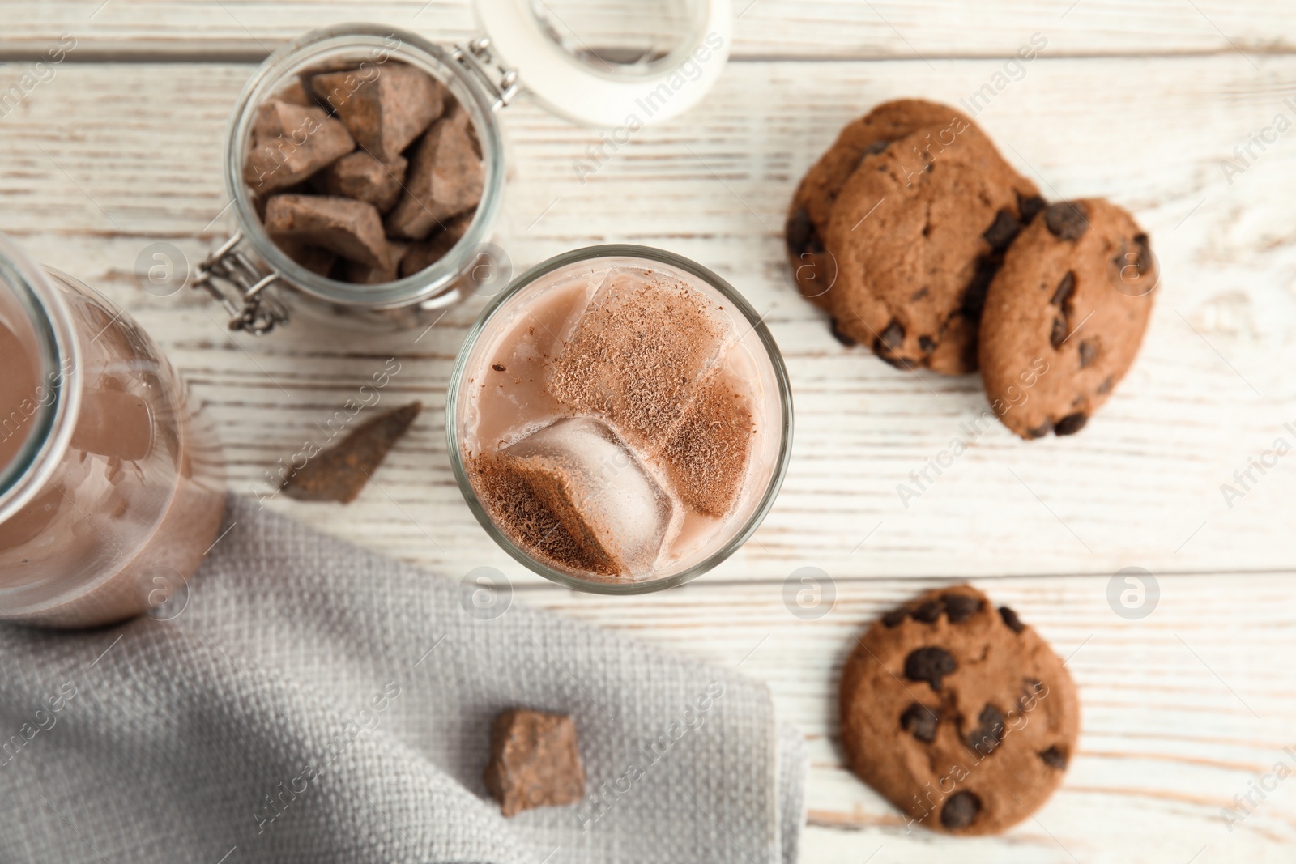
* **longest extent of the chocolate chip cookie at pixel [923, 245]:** 68mm
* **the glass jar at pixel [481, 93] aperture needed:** 76mm
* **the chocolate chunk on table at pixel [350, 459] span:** 43mm
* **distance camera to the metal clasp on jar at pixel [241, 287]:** 353mm
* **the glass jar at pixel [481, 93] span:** 162mm
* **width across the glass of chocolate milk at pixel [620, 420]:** 80mm
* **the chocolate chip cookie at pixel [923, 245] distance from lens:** 353mm
